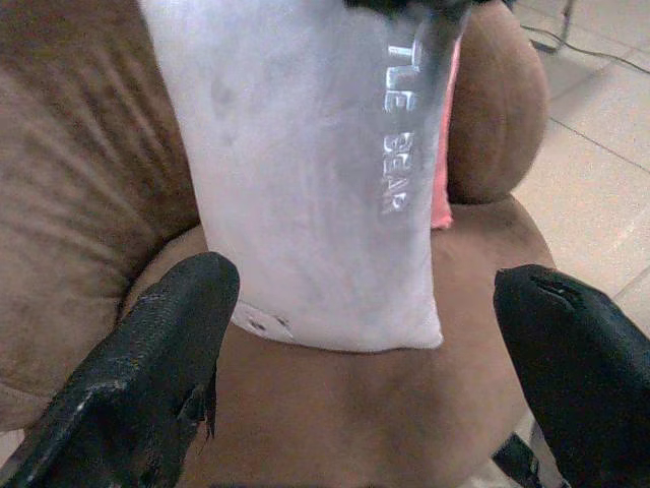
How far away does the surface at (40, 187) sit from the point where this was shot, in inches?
About 19.0 in
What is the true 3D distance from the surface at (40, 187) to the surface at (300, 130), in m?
About 0.367 m
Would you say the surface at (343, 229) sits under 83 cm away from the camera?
Yes
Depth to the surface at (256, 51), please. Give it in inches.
About 11.1 in
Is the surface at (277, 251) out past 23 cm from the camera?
Yes
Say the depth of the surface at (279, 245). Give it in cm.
About 37.2 cm
